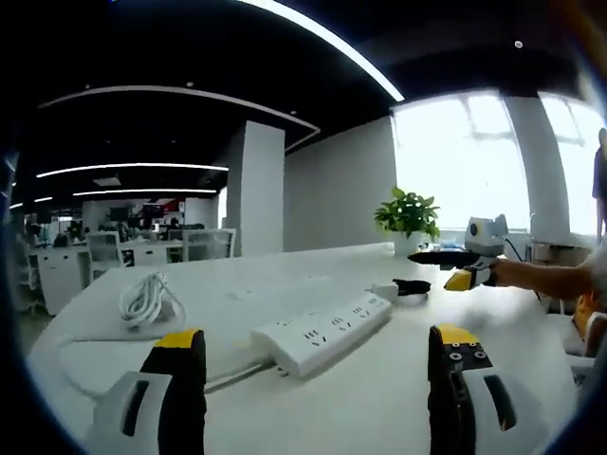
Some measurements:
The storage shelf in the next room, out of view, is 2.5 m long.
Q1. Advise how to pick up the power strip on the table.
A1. Grip its body across the narrow sides, not by the cord.

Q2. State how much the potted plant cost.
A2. I can't tell the plant's price from a photo.

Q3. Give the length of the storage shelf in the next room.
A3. 2.5 m

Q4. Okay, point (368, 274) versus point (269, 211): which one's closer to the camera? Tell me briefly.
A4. Point (368, 274).

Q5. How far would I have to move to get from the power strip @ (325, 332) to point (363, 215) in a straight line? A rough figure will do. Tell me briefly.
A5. The distance is about 2.6 m.

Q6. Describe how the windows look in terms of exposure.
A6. Very bright and overexposed

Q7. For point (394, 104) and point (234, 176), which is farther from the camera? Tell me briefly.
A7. Point (234, 176) is the farther one.

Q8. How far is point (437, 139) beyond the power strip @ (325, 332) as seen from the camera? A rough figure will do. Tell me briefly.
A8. About 1.7 m further away.

